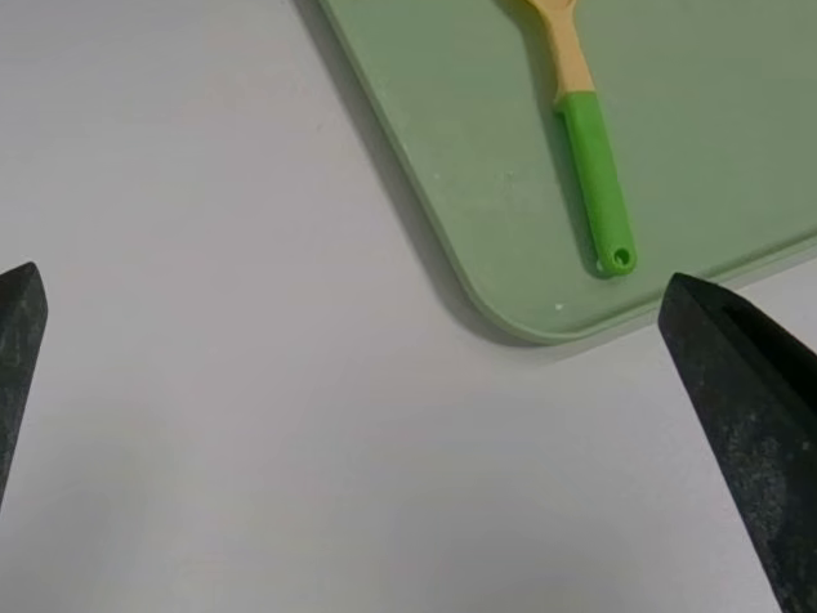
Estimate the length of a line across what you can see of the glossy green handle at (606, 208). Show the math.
Actual size ≈ 7.4 cm
Edge pixels: (574, 93), (624, 273)
Size in pixels = sqrt((624 - 574)^2 + (273 - 93)^2) = 187 px
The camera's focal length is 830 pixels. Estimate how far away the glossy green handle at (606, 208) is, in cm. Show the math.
Depth = focal length * actual size / size in pixels = 830 * 7.4 / 187 = 32.8 cm
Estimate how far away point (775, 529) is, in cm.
9.9
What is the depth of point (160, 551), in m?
0.272
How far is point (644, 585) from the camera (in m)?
0.281
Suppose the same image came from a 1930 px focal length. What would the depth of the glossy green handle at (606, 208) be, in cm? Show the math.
Depth = focal length * actual size / size in pixels = 1930 * 7.4 / 187 = 76.4 cm
